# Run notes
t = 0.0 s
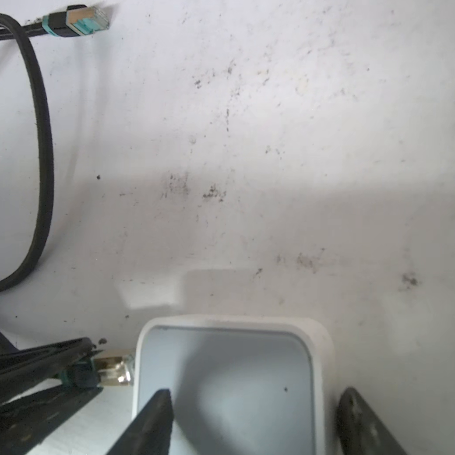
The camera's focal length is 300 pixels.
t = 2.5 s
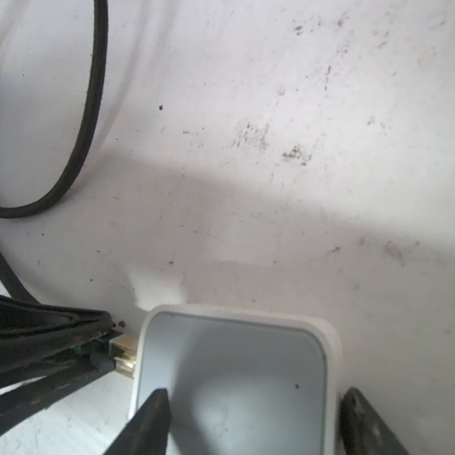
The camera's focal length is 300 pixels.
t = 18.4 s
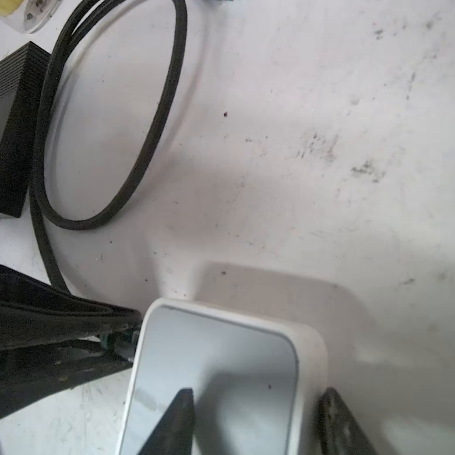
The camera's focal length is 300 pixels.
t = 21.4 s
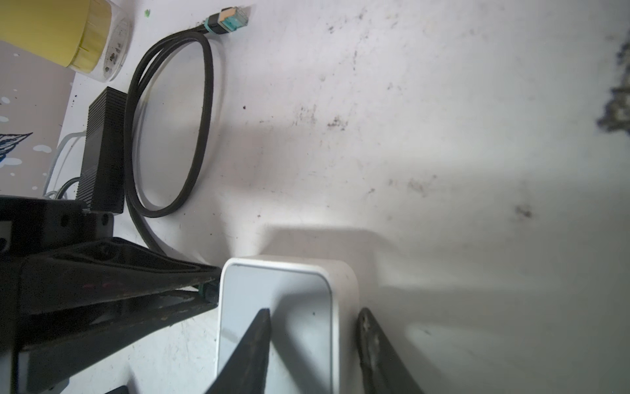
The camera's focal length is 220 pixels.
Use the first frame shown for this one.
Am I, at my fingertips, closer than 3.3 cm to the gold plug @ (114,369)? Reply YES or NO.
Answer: NO
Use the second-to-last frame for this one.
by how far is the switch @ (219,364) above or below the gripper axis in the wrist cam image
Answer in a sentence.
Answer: Nudge it 1.1 cm up.
